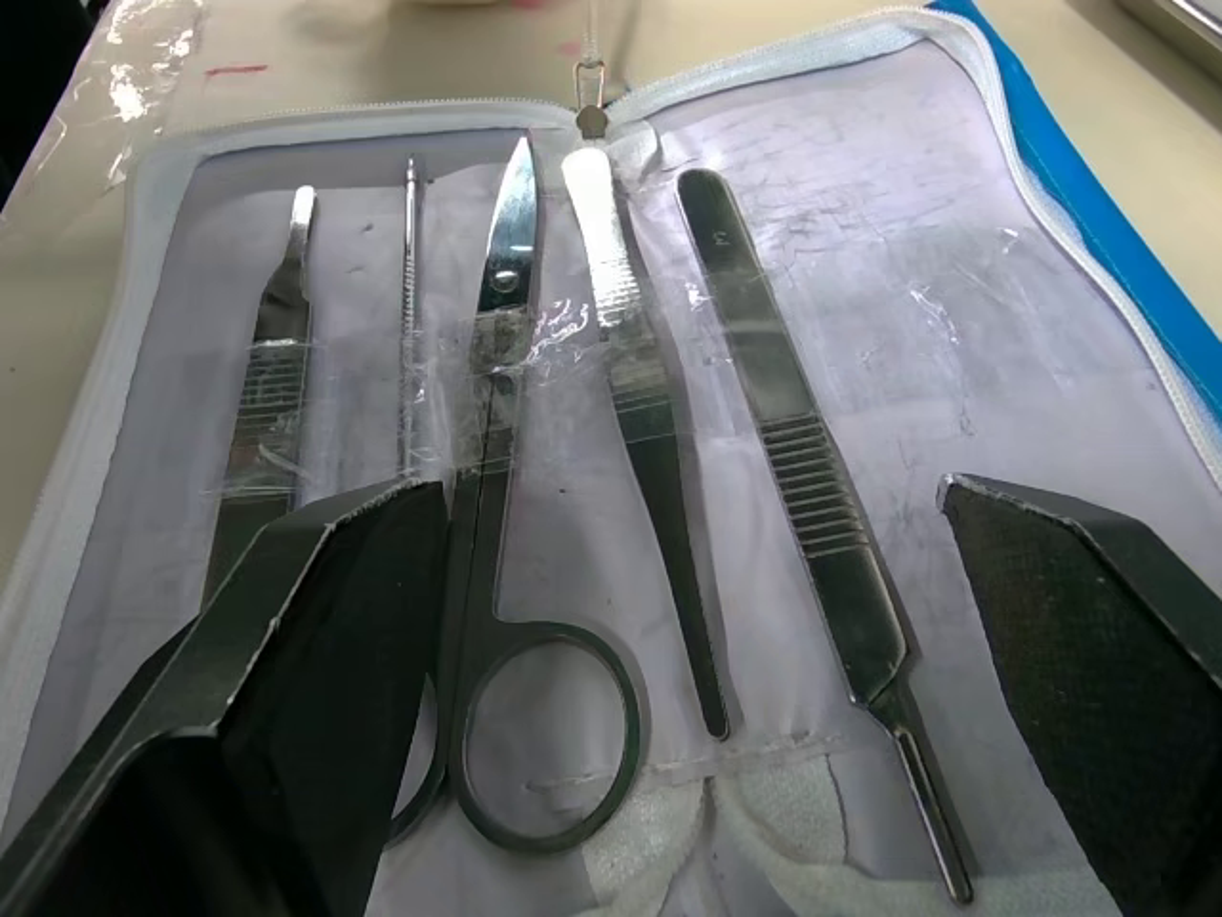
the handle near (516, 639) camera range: 97 mm
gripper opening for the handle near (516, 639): 23 mm
